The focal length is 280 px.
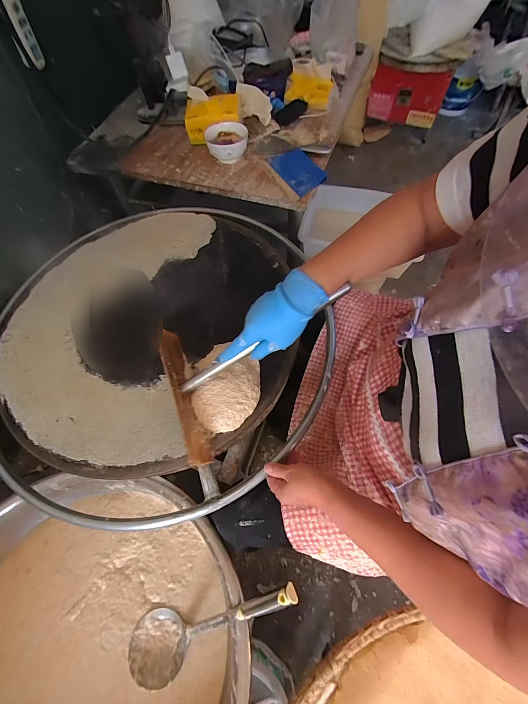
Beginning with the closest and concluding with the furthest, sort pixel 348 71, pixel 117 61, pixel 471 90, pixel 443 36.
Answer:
pixel 348 71 → pixel 117 61 → pixel 443 36 → pixel 471 90

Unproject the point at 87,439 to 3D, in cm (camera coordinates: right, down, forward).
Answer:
(-28.4, 14.2, 45.6)

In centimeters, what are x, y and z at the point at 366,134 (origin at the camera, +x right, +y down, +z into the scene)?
(61.3, -130.3, 170.5)

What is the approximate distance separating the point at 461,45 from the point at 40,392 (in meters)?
2.09

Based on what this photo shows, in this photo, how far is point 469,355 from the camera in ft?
0.77

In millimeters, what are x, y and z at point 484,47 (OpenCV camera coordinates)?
(976, -1348, 1259)

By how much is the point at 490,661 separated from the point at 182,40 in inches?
70.60

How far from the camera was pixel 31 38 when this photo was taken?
2.722ft

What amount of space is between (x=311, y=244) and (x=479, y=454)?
2.398 feet

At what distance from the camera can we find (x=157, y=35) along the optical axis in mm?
1037

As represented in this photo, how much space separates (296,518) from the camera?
45.8 centimetres

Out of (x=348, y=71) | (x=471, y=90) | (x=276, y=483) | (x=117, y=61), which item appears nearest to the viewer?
(x=276, y=483)

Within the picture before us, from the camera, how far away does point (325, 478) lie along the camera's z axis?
39.8 centimetres

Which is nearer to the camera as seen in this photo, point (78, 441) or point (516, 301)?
point (516, 301)

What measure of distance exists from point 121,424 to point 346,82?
1230mm

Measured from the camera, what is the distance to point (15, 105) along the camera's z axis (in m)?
0.80

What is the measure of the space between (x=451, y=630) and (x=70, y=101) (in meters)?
1.69

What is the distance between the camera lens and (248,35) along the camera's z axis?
3.614ft

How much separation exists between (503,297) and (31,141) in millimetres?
1243

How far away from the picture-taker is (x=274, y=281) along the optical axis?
23.48 inches

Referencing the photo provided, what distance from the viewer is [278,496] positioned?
16.84 inches

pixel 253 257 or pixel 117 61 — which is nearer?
pixel 253 257

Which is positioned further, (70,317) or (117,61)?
(117,61)
